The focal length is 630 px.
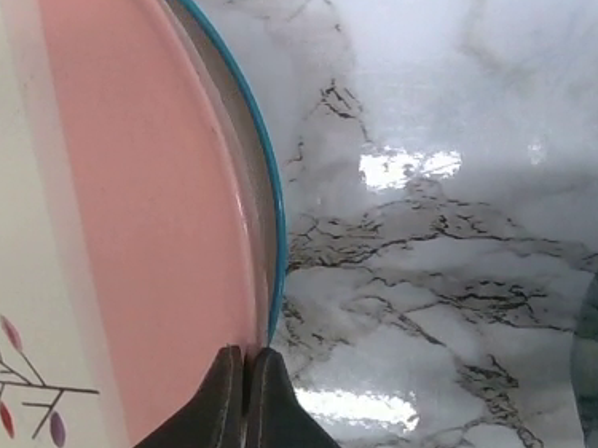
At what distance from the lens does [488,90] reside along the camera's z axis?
0.611ft

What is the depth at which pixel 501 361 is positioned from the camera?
0.194m

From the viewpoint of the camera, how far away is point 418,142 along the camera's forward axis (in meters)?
0.193

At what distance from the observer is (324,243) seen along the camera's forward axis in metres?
0.205

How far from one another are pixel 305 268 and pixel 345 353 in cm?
3.1

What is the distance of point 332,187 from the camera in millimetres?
202

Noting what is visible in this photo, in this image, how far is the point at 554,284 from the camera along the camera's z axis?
187mm

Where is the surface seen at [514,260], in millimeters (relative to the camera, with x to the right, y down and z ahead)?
(65, 11, 190)

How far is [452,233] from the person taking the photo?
194mm

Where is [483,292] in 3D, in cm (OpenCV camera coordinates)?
(5.7, 2.1, 19.3)

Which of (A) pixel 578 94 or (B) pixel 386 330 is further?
(B) pixel 386 330

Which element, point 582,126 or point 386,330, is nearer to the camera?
point 582,126

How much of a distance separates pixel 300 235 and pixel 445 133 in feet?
0.181

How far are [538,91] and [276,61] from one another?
0.078 metres

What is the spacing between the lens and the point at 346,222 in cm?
20.2

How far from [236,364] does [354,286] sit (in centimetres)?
8.1

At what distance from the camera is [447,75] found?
0.619 feet

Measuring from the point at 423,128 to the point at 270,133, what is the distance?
4.8 cm

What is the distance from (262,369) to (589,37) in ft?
0.425

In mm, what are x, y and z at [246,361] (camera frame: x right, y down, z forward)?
(-12, 30, 135)
